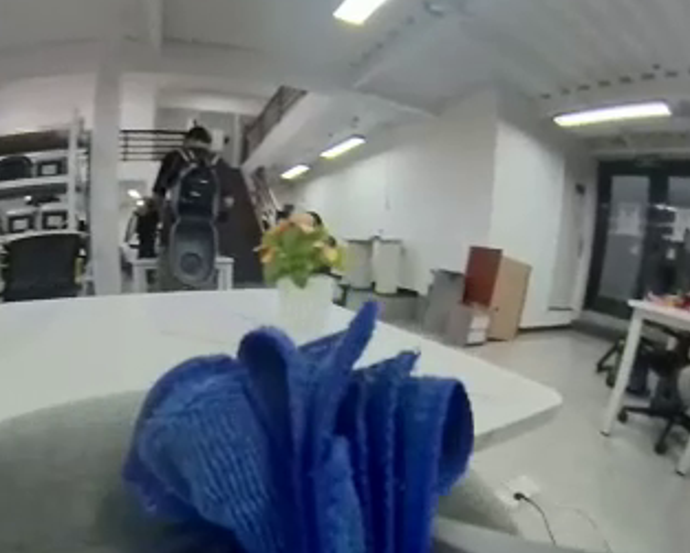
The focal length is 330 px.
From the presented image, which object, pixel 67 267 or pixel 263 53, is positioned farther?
pixel 263 53

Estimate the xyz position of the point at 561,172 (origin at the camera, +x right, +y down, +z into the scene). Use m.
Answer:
(3.016, -1.549, 4.385)

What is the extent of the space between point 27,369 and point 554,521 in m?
1.587

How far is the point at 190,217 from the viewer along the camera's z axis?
7.202ft

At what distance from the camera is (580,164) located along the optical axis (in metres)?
4.605

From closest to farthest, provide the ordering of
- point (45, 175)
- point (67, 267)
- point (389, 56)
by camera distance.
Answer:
point (67, 267)
point (45, 175)
point (389, 56)

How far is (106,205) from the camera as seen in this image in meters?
2.692

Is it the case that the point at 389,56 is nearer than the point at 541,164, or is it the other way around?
the point at 389,56

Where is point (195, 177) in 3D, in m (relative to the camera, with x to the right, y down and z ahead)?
(-1.025, -0.730, 2.212)

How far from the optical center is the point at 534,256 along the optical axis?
4300 millimetres

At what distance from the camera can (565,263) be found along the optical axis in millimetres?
4735

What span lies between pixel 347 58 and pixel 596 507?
4131mm

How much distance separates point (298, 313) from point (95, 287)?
317.2 centimetres

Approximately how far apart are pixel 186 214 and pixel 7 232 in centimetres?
163.4

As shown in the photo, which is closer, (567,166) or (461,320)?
(461,320)

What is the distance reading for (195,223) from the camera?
7.233 ft

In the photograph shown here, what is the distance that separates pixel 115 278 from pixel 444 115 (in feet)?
14.074

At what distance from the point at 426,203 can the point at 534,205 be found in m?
1.409

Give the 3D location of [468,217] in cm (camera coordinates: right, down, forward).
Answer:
(149.0, -74.7, 404.3)

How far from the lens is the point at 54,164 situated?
2.134 m

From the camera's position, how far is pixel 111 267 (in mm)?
2724

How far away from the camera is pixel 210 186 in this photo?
225.9 centimetres

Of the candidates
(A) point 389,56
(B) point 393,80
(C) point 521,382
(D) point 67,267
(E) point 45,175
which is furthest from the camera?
(B) point 393,80
